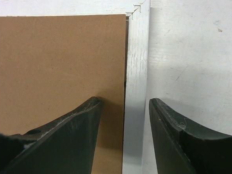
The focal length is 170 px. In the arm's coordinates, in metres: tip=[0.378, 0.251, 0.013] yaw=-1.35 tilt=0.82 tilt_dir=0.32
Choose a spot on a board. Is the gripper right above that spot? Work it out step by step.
Board: at (41, 57)
Where the gripper would land: (124, 100)
Gap right in the picture ≈ -0.081 m
Gap up in the picture ≈ 0.040 m
Picture right, in the arm's axes = (cos(yaw), sin(yaw)) = (cos(-1.35), sin(-1.35)) = (0.219, -0.976)
Picture up, in the arm's axes = (-sin(yaw), cos(yaw)) = (0.976, 0.219)
Move = gap right × picture right + gap up × picture up = -0.081 × (0.219, -0.976) + 0.040 × (0.976, 0.219) = (0.021, 0.088) m
Target = tip + move = (0.378, 0.251) + (0.021, 0.088) = (0.399, 0.339) m
Distance to move = √(0.021² + 0.088²) = 0.090 m
Lined up (within 0.02 m)? 0.090 ≥ 0.02, so no
